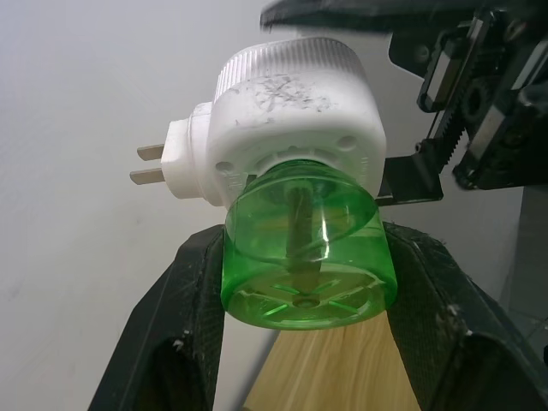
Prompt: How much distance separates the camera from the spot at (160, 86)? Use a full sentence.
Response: The spot at (160, 86) has a depth from the camera of 28.2 centimetres.

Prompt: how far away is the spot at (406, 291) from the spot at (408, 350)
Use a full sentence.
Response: Measured point to point, the spot at (408, 350) and the spot at (406, 291) are 1.3 centimetres apart.

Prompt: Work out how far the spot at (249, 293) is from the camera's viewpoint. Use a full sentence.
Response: Relative to the camera, the spot at (249, 293) sits at a depth of 7.4 centimetres.

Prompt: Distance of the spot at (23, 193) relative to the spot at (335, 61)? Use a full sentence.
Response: The real-world distance between the spot at (335, 61) and the spot at (23, 193) is approximately 18.5 centimetres.

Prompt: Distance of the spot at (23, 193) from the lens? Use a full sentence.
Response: From the lens, the spot at (23, 193) is about 18.9 centimetres away.

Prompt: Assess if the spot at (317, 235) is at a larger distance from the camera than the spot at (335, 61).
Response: No

